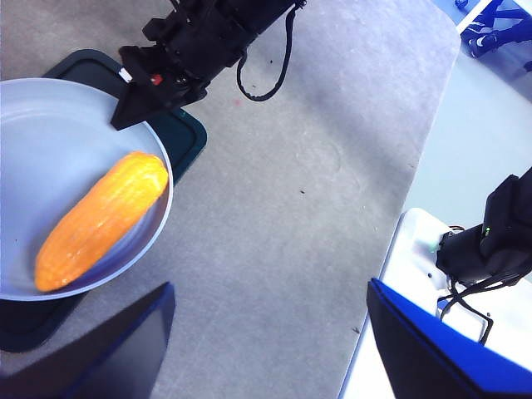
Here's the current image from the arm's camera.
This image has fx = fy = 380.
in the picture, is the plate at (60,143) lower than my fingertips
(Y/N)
N
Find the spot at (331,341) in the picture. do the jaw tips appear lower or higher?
higher
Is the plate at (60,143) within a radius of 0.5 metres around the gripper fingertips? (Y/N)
Y
